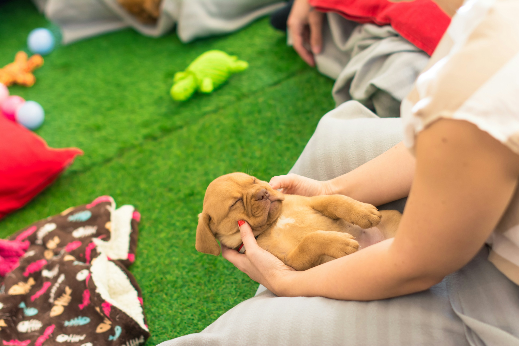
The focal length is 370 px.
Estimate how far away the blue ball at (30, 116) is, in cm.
323.0
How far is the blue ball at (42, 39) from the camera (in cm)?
400.4
